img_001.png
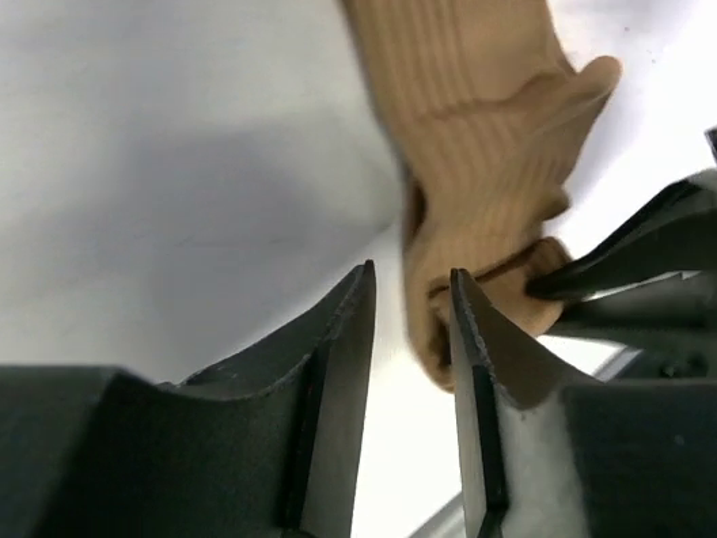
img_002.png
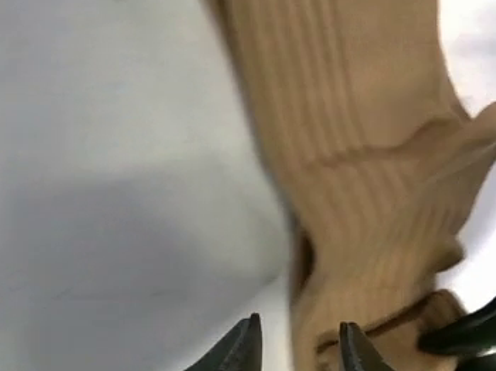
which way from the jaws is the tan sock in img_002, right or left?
right
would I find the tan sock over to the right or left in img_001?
right
